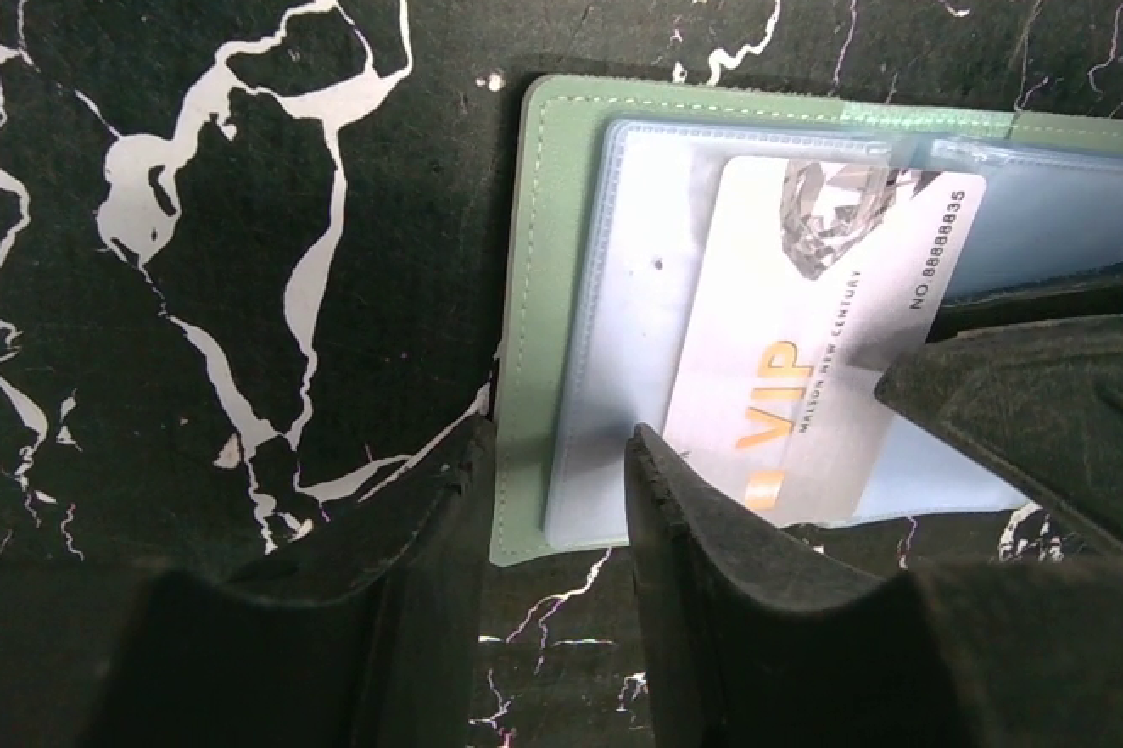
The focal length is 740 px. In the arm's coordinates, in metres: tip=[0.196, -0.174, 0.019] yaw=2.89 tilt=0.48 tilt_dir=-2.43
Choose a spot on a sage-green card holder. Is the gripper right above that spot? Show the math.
Sage-green card holder: at (574, 104)
Where the gripper would land: (555, 432)
Offset right in the image: about 0.003 m
Offset up in the image: about 0.065 m
Image right, in the arm's axes = (cos(yaw), sin(yaw)) = (cos(2.89), sin(2.89)) = (-0.969, 0.249)
Image up, in the arm's axes = (-sin(yaw), cos(yaw)) = (-0.249, -0.969)
Move = offset right * image right + offset up * image up = 0.003 * (-0.969, 0.249) + 0.065 * (-0.249, -0.969) = (-0.019, -0.062) m
New position = tip + move = (0.196, -0.174) + (-0.019, -0.062) = (0.177, -0.236) m
Distance to move = sqrt((-0.019)^2 + (-0.062)^2) = 0.065 m
Lined up (within 0.02 m)? 0.065 >= 0.02, so no
